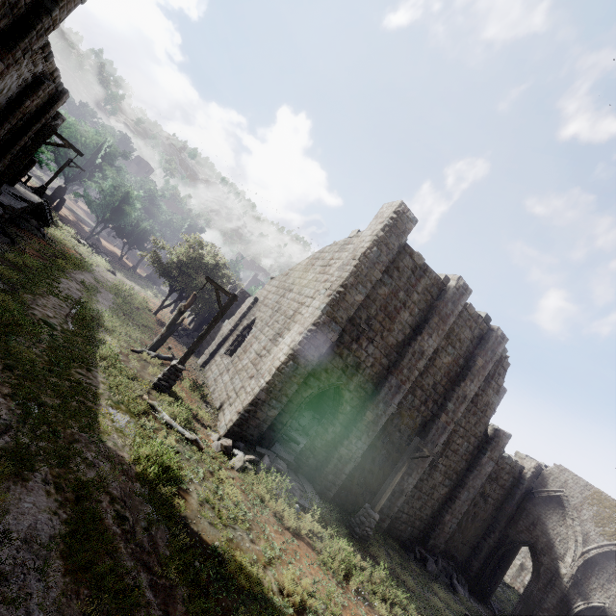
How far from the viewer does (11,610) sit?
11.3 feet

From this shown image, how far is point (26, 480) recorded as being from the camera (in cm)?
500

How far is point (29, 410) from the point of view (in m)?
6.36

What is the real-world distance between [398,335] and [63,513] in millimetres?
13081

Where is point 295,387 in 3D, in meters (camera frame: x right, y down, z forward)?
(-0.54, 3.28, 12.70)

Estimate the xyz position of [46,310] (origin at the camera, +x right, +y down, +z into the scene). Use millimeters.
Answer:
(-10009, 92, 11797)

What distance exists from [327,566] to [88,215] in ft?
245

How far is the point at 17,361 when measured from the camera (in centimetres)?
767

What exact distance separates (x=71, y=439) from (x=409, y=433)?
1456 cm

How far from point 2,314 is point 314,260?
13.3 metres

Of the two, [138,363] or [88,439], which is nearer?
[88,439]

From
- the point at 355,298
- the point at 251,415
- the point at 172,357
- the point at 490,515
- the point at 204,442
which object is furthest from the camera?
the point at 490,515

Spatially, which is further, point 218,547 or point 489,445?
point 489,445

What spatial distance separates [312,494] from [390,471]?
5.19 m

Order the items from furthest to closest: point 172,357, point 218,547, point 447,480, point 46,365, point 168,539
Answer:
point 447,480
point 172,357
point 46,365
point 218,547
point 168,539

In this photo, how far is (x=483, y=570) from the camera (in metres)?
19.7

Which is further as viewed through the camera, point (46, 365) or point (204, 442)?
point (204, 442)

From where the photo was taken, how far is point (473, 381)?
660 inches

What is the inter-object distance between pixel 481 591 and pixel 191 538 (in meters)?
22.9

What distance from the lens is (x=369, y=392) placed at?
14680 millimetres

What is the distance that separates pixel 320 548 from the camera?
31.0 ft

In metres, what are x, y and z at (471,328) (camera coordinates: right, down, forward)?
(8.81, 1.12, 16.62)

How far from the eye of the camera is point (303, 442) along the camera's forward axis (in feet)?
63.0
